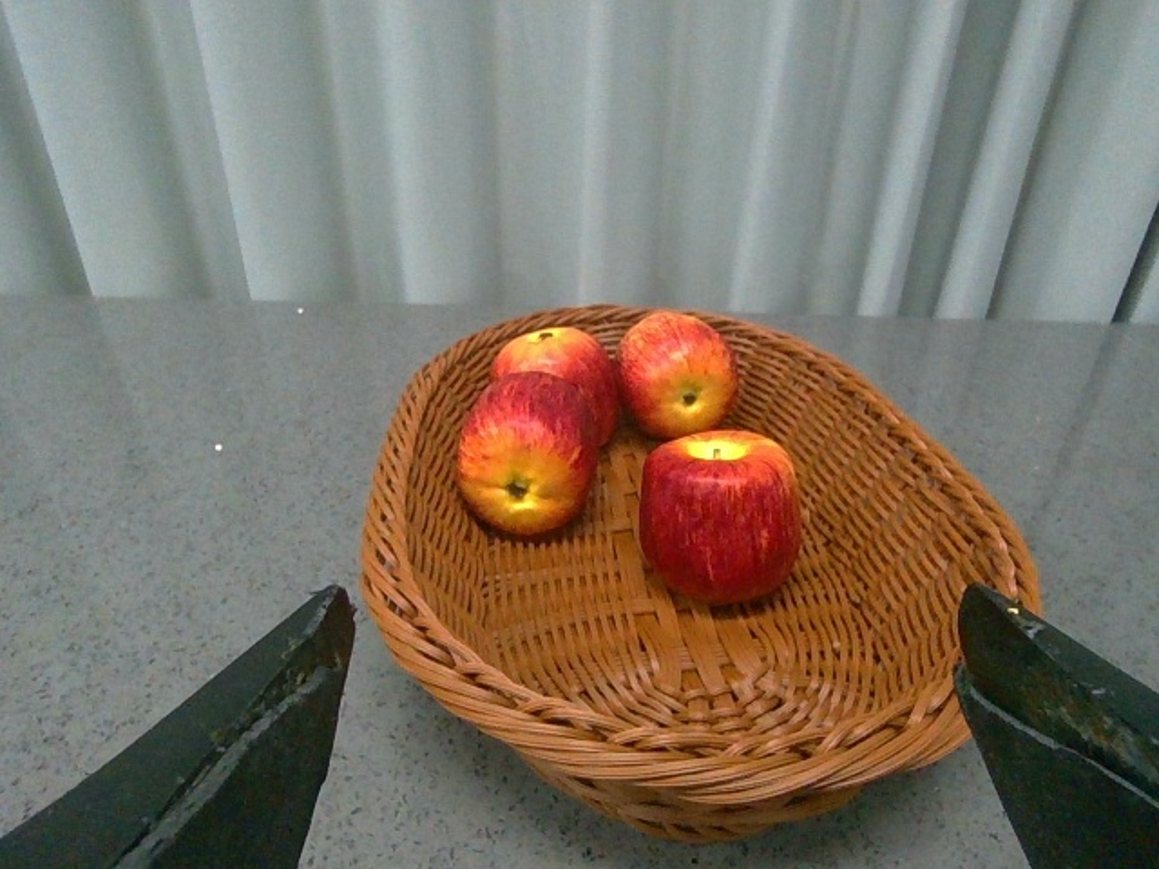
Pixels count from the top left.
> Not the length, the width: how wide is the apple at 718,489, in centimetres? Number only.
6.3
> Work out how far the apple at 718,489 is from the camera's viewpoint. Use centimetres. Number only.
26.9
